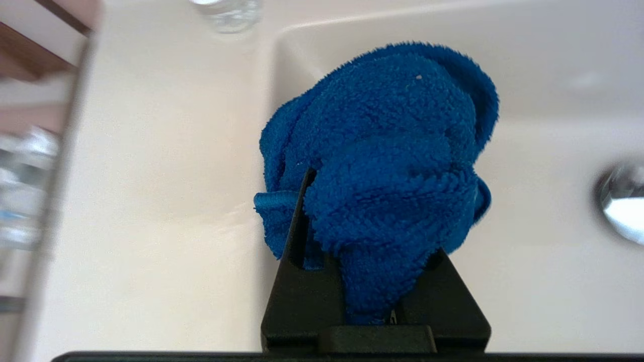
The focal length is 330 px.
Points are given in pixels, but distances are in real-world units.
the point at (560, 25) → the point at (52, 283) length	54 cm.
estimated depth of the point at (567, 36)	26 cm.
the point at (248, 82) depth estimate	35 cm.
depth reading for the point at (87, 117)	39 cm.
